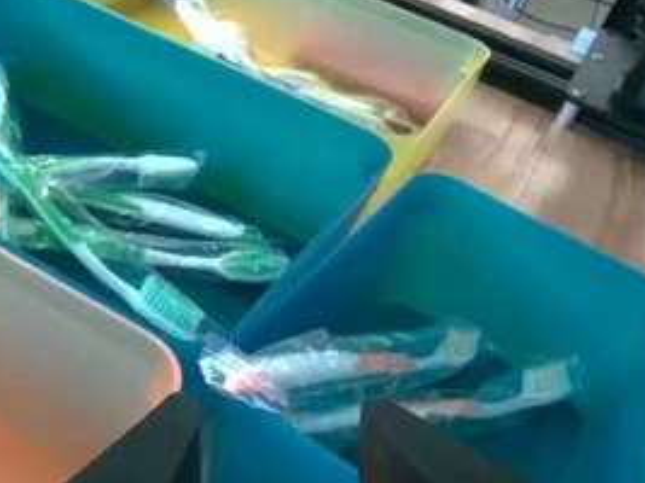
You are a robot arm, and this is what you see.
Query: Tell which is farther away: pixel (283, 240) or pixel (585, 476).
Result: That's pixel (283, 240).
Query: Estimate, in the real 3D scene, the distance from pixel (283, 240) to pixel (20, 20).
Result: Around 0.19 m, point to point.
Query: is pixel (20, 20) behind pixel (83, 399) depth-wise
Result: yes
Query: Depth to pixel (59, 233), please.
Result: Approximately 0.32 m.
